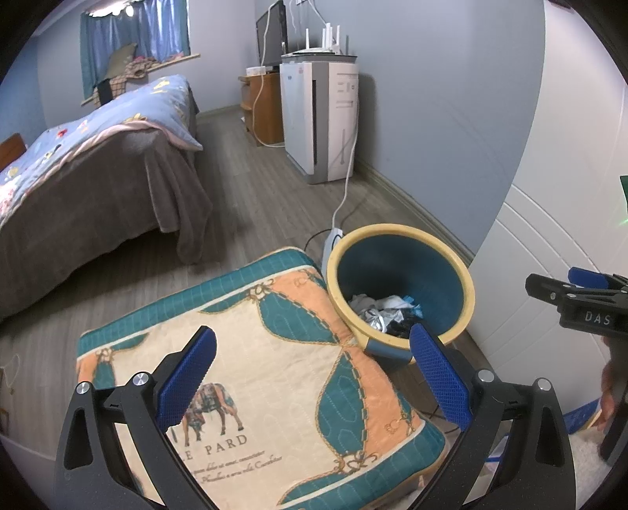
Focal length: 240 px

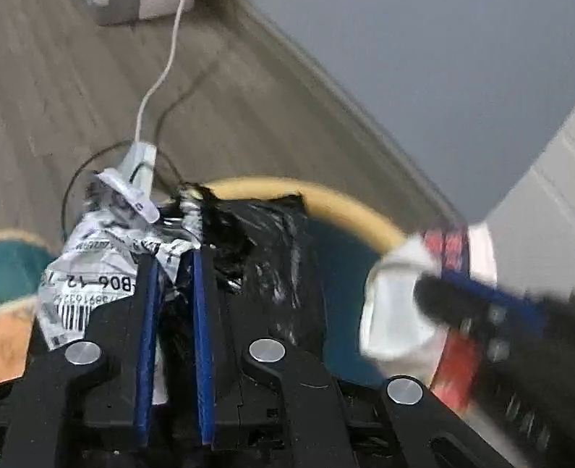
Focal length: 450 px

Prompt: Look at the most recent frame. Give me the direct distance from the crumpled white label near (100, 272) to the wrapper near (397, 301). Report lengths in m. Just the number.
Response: 0.134

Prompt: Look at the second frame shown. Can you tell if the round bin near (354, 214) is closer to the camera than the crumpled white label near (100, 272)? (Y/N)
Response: N.

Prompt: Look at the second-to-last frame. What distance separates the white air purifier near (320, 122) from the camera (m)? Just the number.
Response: 0.878

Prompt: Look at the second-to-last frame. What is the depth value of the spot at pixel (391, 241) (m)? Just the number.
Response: 0.468

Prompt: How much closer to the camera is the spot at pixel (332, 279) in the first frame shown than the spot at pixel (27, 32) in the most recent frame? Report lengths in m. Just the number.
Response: 0.363

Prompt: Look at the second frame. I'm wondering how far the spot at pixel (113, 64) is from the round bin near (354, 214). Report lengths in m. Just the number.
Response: 0.621

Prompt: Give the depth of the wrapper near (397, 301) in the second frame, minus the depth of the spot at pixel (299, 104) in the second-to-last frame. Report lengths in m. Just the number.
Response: -0.664

